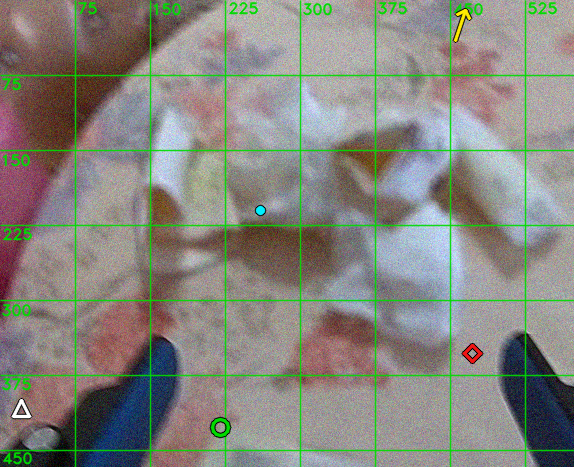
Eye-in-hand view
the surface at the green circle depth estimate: 6 in.
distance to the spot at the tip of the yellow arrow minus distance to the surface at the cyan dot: 8 in.
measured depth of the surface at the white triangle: 8 in.
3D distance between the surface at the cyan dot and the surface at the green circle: 4 in.
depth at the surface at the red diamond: 7 in.
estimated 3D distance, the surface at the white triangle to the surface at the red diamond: 8 in.
